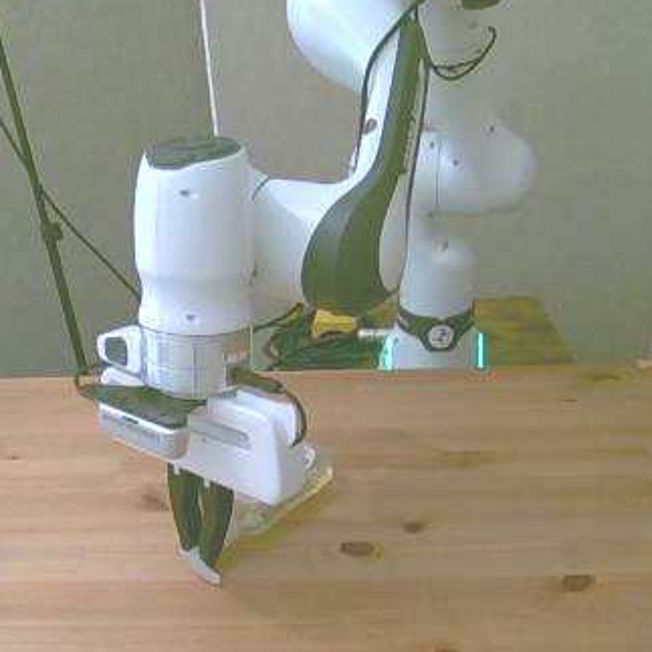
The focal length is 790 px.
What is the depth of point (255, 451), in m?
0.59
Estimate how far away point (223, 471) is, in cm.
62.0
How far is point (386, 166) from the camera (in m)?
0.60
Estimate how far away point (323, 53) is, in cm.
67.4
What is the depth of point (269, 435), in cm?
57.8
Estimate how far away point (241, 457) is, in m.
0.60
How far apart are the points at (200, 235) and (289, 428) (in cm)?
15.1
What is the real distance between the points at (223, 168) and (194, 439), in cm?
20.8
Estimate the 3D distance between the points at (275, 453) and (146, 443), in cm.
14.4
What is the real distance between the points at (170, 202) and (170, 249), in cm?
3.1
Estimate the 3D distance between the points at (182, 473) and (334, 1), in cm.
40.5
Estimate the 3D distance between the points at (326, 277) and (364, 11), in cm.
22.9
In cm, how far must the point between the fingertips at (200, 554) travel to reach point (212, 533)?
3.8
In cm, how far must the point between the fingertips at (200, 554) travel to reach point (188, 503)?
5.2
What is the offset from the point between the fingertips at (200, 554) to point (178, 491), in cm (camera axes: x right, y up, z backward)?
-1.5, 5.8, 2.8
